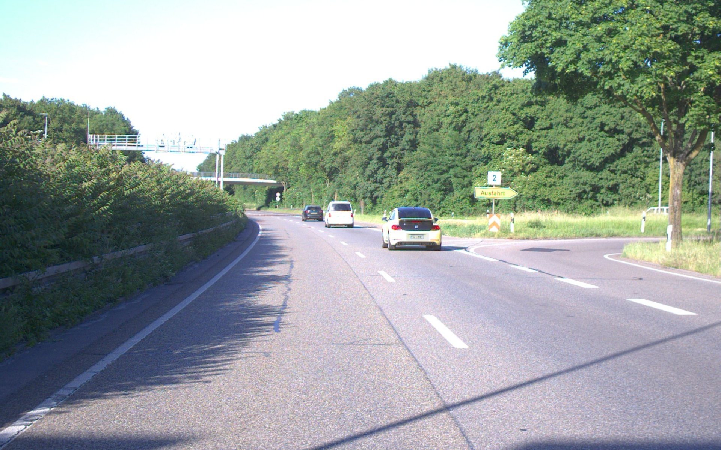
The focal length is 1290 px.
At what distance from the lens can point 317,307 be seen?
19481 mm

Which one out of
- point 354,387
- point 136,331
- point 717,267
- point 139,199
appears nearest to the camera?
point 354,387

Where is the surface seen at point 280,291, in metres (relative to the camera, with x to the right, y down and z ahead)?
(-1.40, 1.27, 23.24)

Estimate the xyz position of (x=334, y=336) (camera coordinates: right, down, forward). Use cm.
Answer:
(-28, 138, 1525)

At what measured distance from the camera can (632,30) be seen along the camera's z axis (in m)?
41.5

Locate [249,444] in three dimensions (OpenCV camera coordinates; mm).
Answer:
(-710, 1450, 8385)

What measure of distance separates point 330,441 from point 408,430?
641 millimetres

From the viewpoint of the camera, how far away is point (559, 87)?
47.1 meters

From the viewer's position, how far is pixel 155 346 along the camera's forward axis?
1394 cm

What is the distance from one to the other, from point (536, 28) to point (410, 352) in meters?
31.2

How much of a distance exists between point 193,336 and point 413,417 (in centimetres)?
607

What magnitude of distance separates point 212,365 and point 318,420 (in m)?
3.32

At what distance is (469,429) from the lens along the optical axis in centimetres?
909

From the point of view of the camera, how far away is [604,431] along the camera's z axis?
29.2 ft

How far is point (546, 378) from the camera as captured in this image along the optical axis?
459 inches

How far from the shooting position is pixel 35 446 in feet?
26.9

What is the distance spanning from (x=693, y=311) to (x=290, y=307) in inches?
241

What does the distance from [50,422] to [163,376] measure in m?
2.48

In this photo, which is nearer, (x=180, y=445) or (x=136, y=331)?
(x=180, y=445)

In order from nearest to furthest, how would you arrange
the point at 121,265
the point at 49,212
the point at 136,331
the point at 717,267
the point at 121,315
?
the point at 49,212 < the point at 136,331 < the point at 121,315 < the point at 121,265 < the point at 717,267

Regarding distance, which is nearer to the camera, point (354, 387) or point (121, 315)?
point (354, 387)

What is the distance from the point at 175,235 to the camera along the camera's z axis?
2616cm

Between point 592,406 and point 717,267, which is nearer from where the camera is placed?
point 592,406
